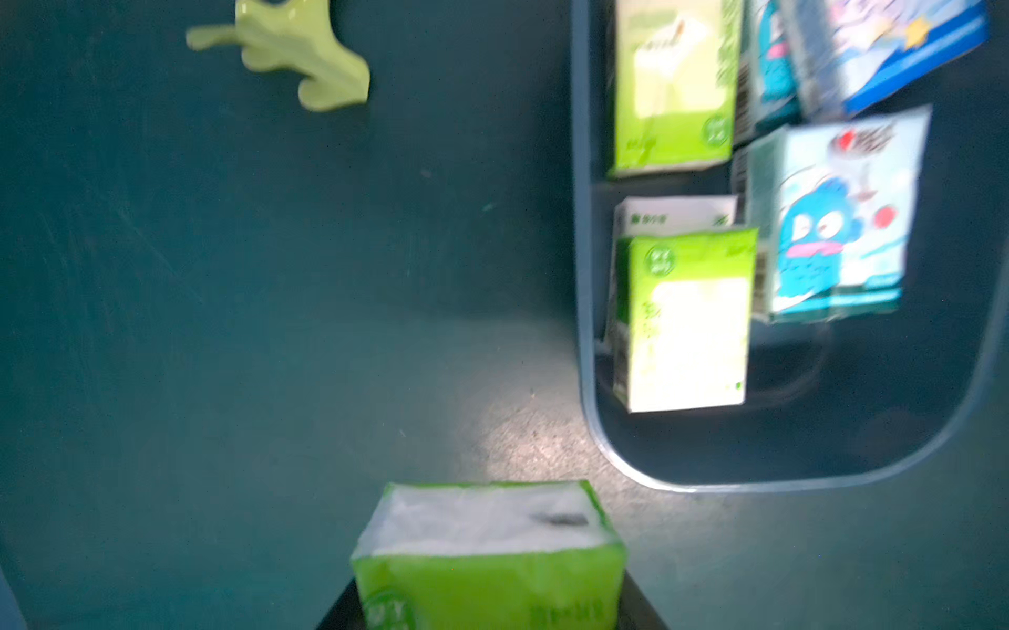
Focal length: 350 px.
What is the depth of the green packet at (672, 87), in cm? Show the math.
Actual size ~ 5.3 cm
Opposite edges: (612, 87), (735, 89)
Apparent size = sqrt((735 - 612)**2 + (89 - 87)**2) = 123 px
Distance from the camera = focal length * actual size / apparent size = 350 * 5.3 / 123 = 15.1 cm
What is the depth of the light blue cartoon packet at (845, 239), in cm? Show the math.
Actual size ~ 7.3 cm
Opposite edges: (829, 124), (856, 313)
Apparent size = sqrt((856 - 829)**2 + (313 - 124)**2) = 191 px
Distance from the camera = focal length * actual size / apparent size = 350 * 7.3 / 191 = 13.4 cm
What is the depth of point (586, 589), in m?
0.07
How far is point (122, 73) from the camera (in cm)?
19.2
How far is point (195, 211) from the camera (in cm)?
20.7
